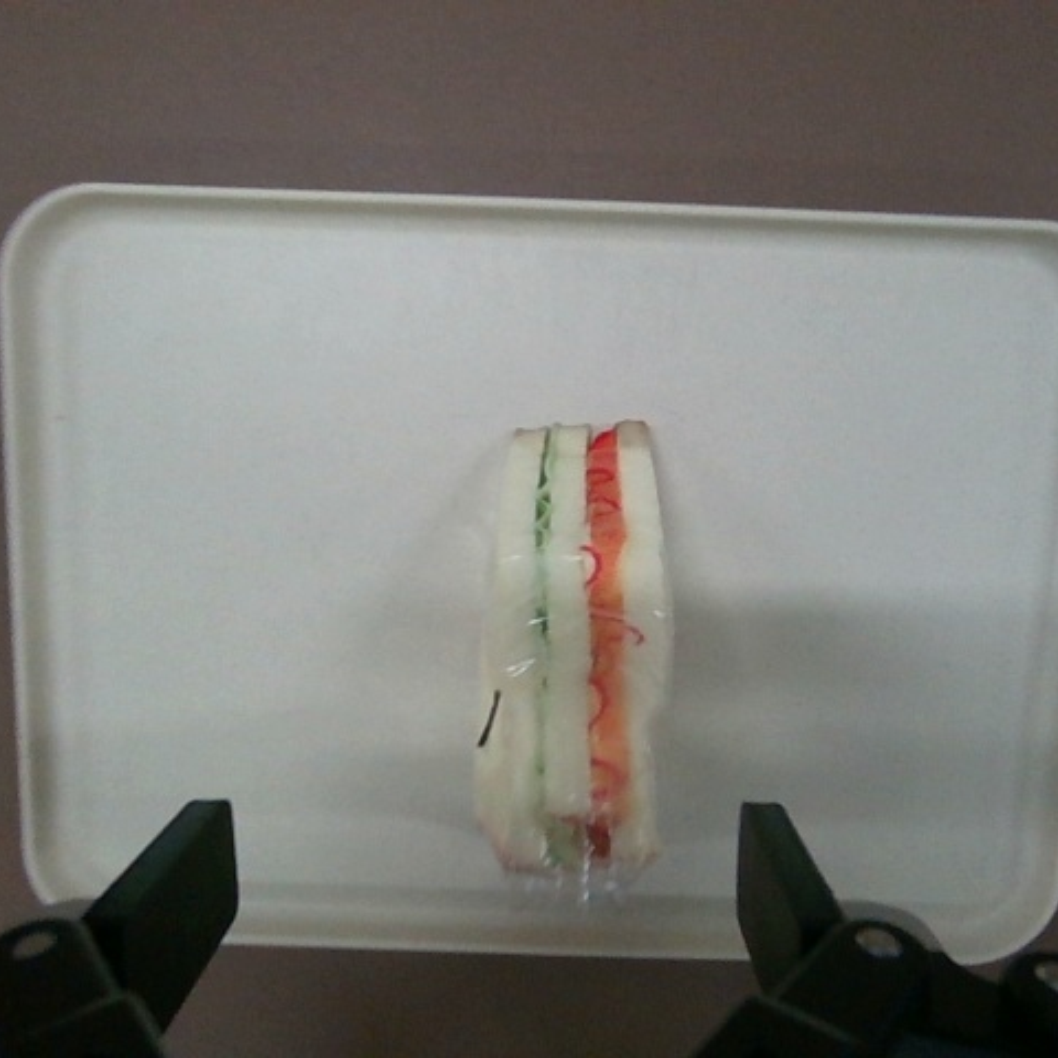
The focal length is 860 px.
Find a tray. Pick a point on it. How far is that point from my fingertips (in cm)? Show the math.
Where the fingertips would meet: at (493, 814), depth ≈ 16.3 cm
Tray: at (201, 441), depth ≈ 29.5 cm
Ahead = object depth − fingertip depth = 29.5 − 16.3 = 13.2 cm
Right of the fingertips ≈ -11.1 cm
Down from the fingertips ≈ -8.6 cm
Distance = √(ahead² + right² + down²) = √(13.2² + (-11.1)² + (-8.6)²) = 19.3 cm
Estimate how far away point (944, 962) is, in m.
0.105
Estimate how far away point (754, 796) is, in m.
0.310
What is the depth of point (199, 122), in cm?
28.4
